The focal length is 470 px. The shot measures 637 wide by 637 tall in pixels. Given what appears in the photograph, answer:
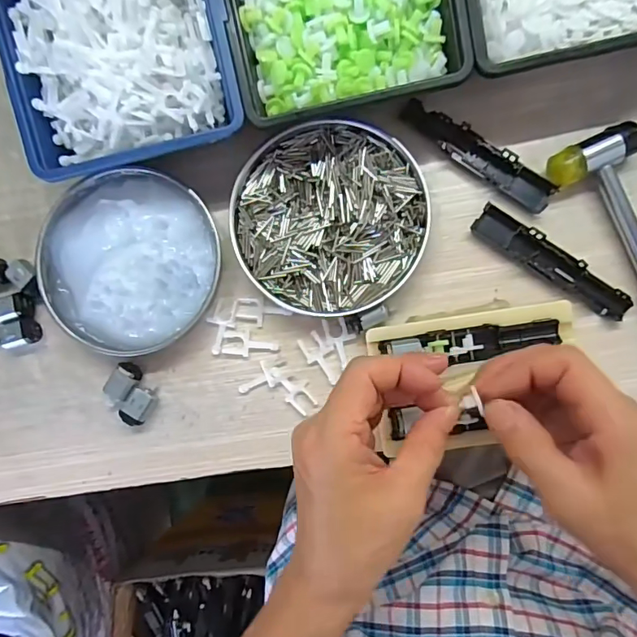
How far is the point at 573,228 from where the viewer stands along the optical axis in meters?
0.346

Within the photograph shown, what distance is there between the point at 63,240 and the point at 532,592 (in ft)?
1.433

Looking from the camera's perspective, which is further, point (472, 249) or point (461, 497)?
point (461, 497)

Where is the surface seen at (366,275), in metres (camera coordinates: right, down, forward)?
(0.034, -0.028, 0.335)

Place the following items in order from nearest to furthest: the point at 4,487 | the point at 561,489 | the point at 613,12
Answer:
the point at 561,489, the point at 613,12, the point at 4,487

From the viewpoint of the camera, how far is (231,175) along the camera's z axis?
13.18 inches

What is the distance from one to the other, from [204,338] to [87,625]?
0.370 m

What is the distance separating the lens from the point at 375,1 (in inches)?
12.29

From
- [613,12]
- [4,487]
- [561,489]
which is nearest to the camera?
[561,489]

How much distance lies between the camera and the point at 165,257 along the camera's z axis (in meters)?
0.345

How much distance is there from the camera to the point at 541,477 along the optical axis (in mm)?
230

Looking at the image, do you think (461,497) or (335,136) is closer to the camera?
(335,136)

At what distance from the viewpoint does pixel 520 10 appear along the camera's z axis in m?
0.305

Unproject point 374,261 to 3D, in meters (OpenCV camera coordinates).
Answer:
(0.040, -0.038, 0.336)

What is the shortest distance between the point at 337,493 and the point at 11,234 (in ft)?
1.097

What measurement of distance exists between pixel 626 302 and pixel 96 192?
1.259ft

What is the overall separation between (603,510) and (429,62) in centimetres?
27.7

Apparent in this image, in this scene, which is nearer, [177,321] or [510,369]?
[510,369]

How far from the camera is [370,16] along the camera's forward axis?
1.040 feet

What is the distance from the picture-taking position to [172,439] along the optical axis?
0.356 m

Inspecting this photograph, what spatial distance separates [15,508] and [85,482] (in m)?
0.154

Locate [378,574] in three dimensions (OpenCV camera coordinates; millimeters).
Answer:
(29, 124, 220)

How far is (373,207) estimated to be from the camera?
336 millimetres
